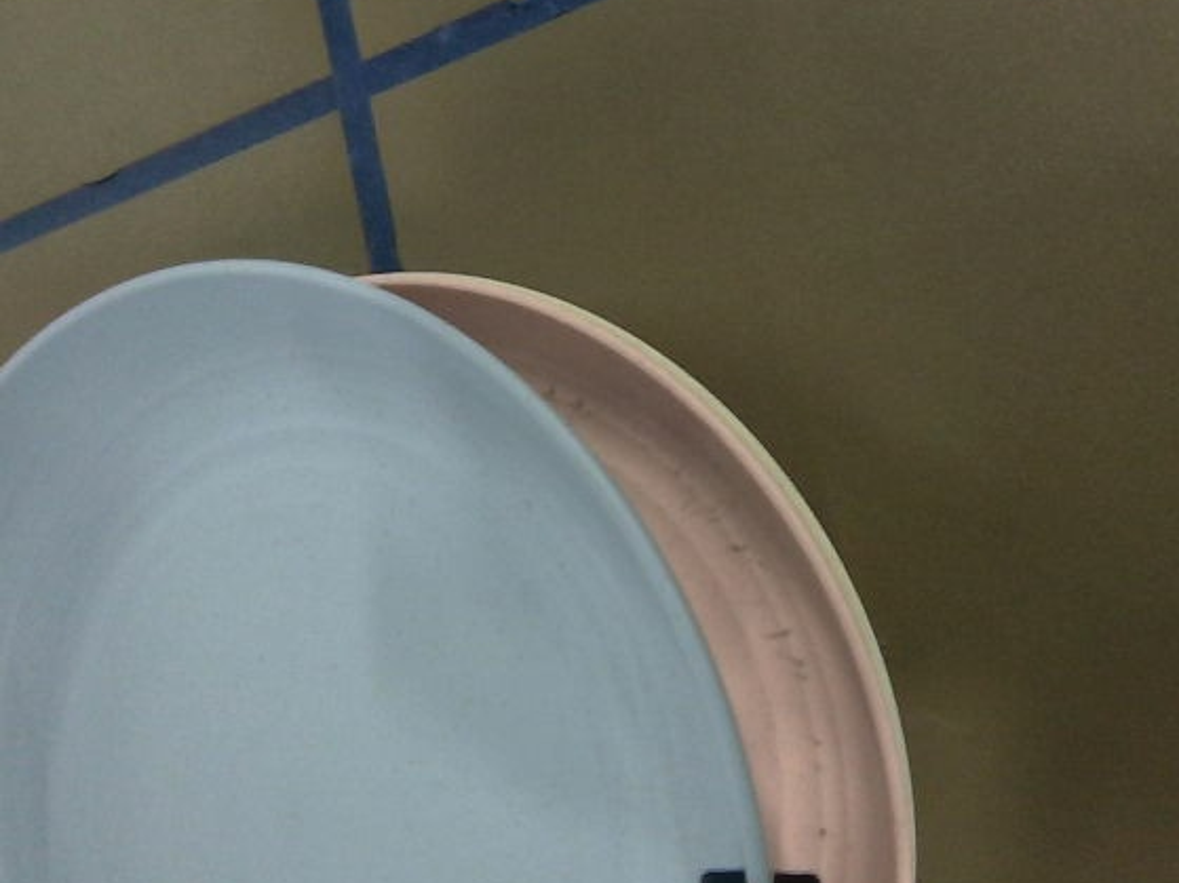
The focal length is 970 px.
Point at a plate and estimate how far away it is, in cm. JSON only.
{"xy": [751, 559], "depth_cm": 19.7}
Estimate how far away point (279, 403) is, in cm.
19.3
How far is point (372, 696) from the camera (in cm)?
19.5
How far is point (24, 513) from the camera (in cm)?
21.3
